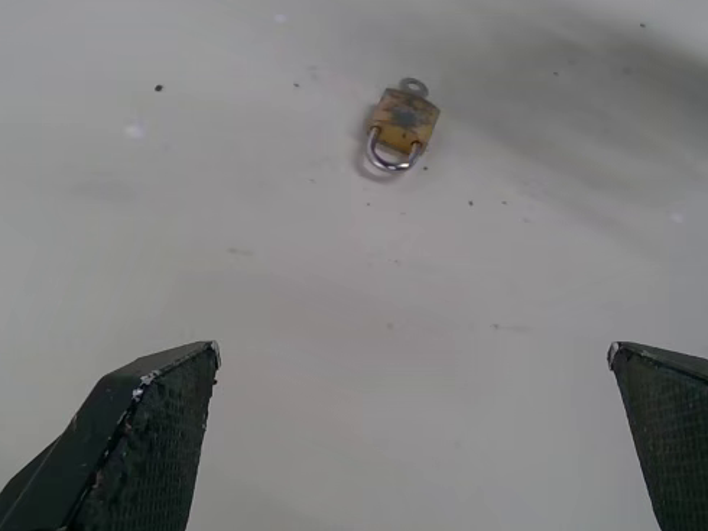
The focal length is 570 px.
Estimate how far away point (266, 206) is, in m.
0.189
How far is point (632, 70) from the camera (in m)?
0.281
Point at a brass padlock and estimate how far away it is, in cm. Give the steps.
Position in the image: (402, 123)
Edges: (372, 114), (429, 136)
Apparent size = √((429 − 372)² + (136 − 114)²) = 61 px
Actual size ≈ 2.2 cm
Distance from the camera = focal length × actual size / apparent size = 570 × 2.2 / 61 = 20.6 cm
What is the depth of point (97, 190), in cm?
17.8
